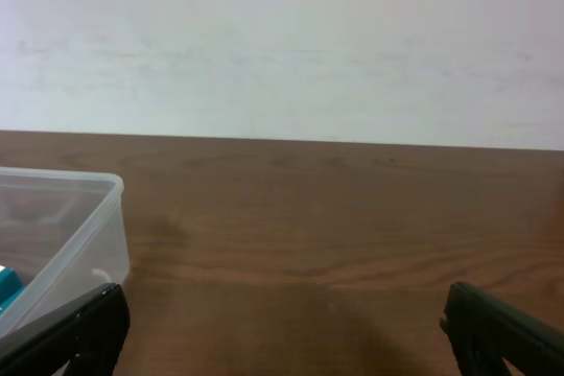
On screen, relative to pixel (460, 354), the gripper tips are higher.
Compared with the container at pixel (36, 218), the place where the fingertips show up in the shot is lower.
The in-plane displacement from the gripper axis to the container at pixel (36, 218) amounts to 247 mm left and 99 mm down.
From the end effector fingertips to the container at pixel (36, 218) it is 346 mm.
